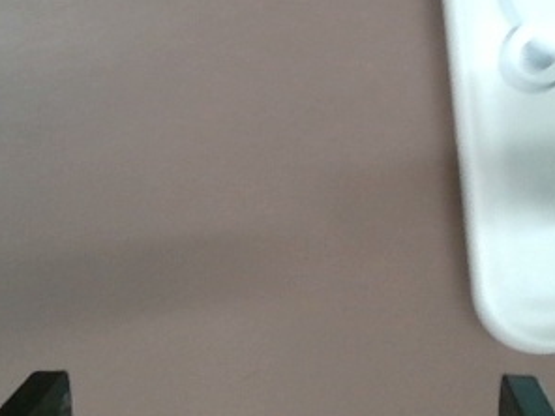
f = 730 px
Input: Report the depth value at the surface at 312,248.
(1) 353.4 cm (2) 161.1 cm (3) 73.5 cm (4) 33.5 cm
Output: 4
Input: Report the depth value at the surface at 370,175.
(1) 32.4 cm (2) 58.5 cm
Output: 1
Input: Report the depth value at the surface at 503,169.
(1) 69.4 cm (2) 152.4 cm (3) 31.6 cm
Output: 3
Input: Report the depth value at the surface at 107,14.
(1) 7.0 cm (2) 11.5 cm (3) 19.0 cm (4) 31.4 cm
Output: 4
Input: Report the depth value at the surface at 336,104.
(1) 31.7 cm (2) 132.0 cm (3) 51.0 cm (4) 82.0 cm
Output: 1
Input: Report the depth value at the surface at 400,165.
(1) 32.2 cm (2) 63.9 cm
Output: 1
